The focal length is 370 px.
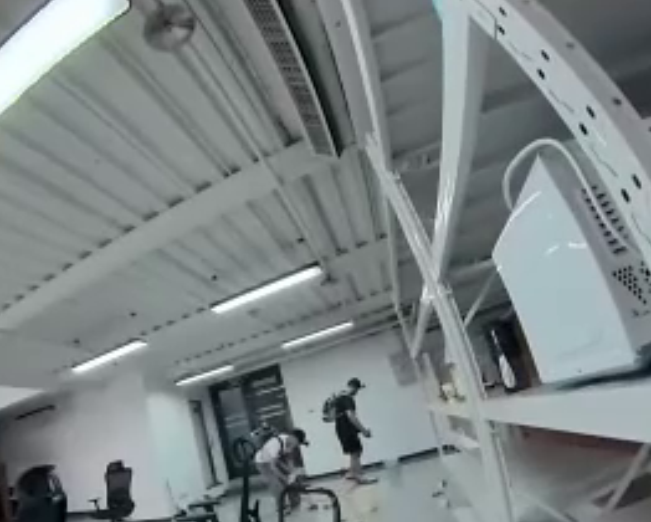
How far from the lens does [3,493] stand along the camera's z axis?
2.942 m

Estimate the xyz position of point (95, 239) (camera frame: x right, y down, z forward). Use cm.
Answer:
(-175.9, -24.0, 259.5)

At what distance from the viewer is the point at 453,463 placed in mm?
2417

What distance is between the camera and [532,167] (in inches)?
17.69

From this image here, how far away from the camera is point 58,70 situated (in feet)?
4.765

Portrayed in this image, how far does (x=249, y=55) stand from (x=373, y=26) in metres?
1.300

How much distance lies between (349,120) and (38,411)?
5062mm

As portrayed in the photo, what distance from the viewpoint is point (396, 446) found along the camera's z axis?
479.1 centimetres

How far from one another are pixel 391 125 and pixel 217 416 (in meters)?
4.459

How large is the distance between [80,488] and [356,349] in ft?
14.077

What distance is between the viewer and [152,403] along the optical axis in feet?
13.928

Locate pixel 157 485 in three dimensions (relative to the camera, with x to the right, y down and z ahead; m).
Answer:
(-1.969, 2.758, 3.712)

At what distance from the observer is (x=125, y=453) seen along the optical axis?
381.5 centimetres

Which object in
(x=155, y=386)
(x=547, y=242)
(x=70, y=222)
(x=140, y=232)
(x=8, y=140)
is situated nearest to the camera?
(x=547, y=242)

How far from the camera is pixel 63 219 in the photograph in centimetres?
226.5

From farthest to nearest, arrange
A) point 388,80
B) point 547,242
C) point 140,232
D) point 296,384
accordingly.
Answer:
point 296,384 → point 140,232 → point 388,80 → point 547,242

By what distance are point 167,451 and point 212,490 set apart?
82.2cm

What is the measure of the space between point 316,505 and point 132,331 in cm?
325.0

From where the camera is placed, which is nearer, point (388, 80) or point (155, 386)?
point (388, 80)

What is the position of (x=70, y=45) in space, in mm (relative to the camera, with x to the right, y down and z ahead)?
(-816, -816, 1082)

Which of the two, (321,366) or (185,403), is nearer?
(185,403)

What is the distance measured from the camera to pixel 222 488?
4.142m

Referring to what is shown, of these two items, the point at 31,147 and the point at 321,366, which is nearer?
the point at 31,147
